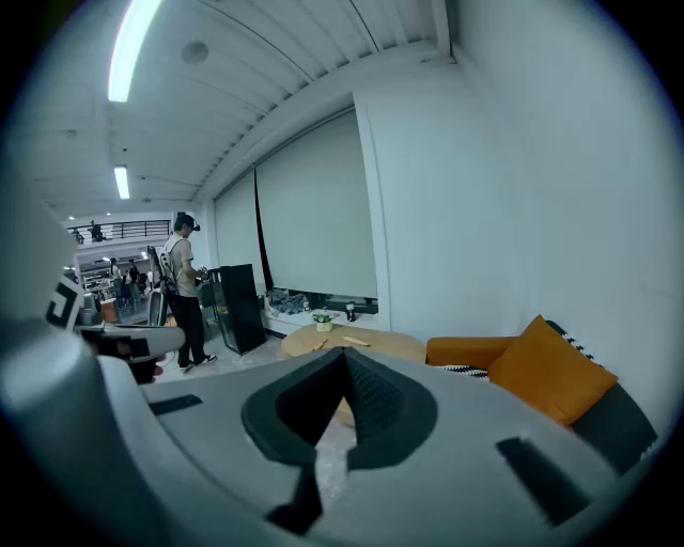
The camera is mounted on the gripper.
Operator: I need the actual distance from point 430,175 to the table located at 364,342, not the on-screen one. (in centimetres) Leave out the unit.
Robot: 120.4
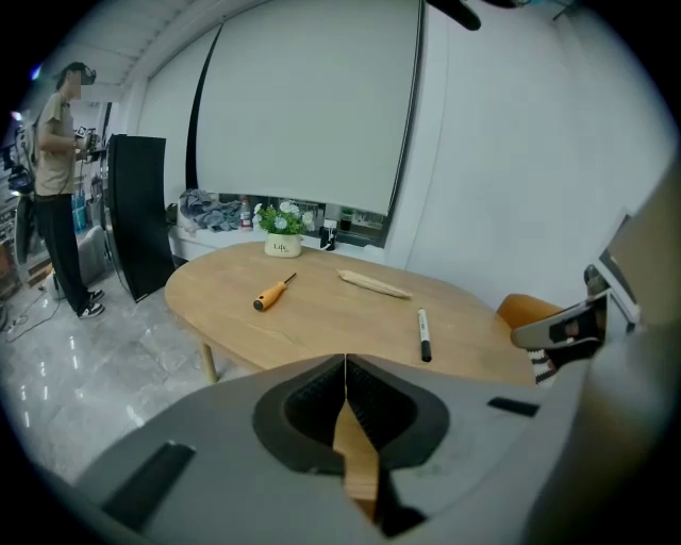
Operator: I need the actual distance from point 397,170 to the white flower pot located at 280,246, not the on-screen one. (in centimetres) Leave out the unit.
Robot: 63.6
